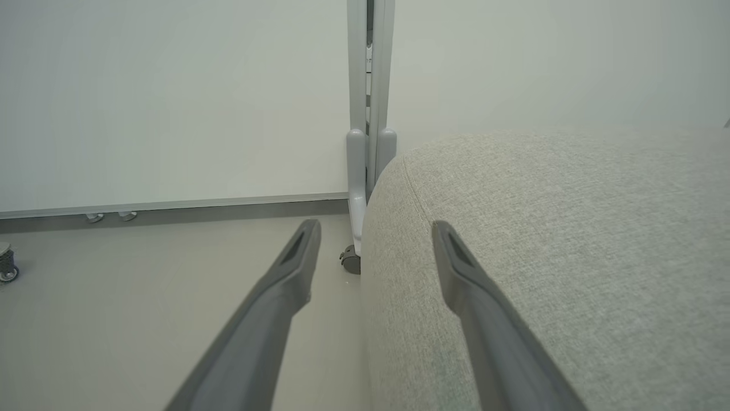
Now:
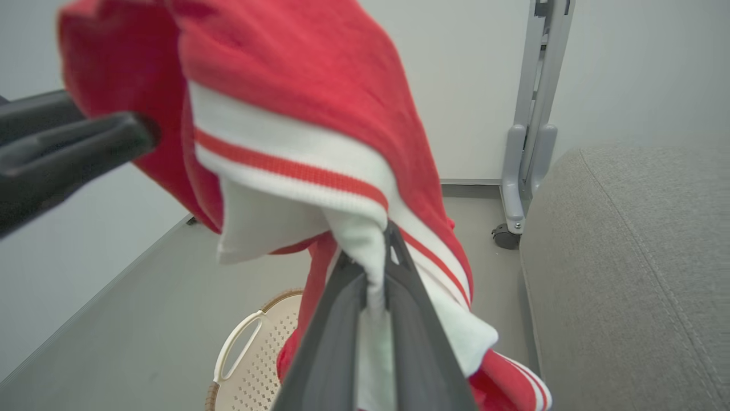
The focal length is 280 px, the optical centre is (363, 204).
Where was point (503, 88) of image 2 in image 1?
[333, 86]
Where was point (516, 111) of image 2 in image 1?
[352, 114]
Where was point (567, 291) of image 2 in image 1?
[391, 390]
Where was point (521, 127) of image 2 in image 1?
[359, 132]
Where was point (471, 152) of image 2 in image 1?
[310, 162]
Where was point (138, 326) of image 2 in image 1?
out of view
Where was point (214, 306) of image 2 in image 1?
out of view
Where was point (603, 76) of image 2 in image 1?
[433, 76]
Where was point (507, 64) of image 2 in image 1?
[333, 56]
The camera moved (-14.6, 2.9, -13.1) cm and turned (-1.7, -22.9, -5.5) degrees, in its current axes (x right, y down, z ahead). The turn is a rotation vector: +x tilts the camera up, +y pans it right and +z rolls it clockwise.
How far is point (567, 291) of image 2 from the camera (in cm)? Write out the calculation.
Match in image 1: (391, 390)
Lens distortion: small
Corrected for the turn = (391, 390) rotated by (1.7, 22.9, 5.5) degrees = (493, 407)
Shift in y = 407 - 291 = 116 px
Pixels from centre = 407 - 204 = 203 px
Depth = (focal length × move down - pixels from centre × move ahead) / shift = (280 × 2.9 - 203 × (-13.1)) / 116 = (812 - (-2659.3)) / 116 = 3471.3 / 116 = 29.9 cm
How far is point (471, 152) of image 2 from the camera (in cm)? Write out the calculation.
Match in image 1: (310, 162)
Lens distortion: small
Corrected for the turn = (310, 162) rotated by (1.7, 22.9, 5.5) degrees = (428, 154)
Shift in x = 428 - 471 = -43 px
Pixels from centre = 428 - 363 = 65 px
Depth = (focal length × move right - pixels from centre × move ahead) / shift = (280 × (-14.6) - 65 × (-13.1)) / (-43) = (-4088 - (-851.5)) / (-43) = -3236.5 / (-43) = 75.3 cm
